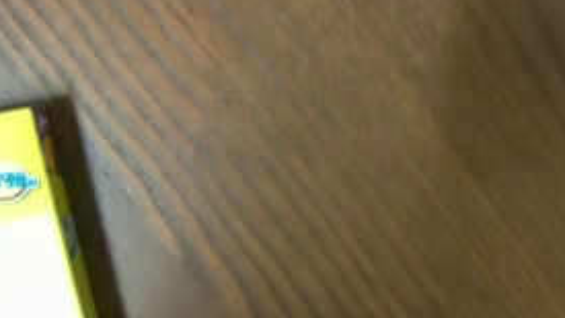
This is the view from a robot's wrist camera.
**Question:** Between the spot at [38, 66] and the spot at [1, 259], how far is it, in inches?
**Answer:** 3.5 in

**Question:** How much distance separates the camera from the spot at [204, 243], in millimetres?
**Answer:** 335 mm

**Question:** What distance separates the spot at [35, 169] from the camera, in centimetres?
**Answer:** 29.9 cm

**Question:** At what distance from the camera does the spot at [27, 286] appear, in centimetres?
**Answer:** 30.5 cm

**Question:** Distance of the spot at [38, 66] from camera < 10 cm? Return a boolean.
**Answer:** False

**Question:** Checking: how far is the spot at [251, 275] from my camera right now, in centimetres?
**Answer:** 33.8 cm

